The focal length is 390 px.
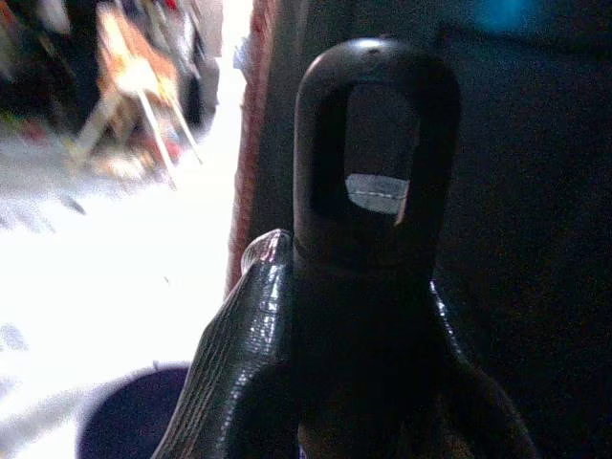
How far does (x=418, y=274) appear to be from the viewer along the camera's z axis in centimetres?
6.2

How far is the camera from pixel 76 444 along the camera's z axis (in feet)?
1.994

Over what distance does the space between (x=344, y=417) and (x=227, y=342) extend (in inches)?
1.02

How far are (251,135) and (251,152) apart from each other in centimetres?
2.8

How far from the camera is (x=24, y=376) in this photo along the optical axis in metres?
1.008

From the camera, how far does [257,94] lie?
23.56 inches

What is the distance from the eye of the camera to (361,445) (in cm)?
7.1

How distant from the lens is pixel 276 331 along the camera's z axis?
62 mm

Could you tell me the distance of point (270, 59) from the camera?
57.1 cm

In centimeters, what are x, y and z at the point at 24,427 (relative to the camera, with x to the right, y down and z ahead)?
(-64.0, 46.1, 89.3)

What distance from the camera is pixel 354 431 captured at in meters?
0.069

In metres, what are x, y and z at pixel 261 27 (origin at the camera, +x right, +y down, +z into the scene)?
(-0.065, -0.295, 0.575)

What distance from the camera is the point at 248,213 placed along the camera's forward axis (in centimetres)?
67.9

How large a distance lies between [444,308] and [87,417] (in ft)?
2.506

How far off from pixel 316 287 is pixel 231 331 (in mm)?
15

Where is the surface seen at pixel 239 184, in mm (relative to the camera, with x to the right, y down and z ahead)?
(-116, -74, 688)

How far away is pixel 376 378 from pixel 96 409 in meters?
0.763
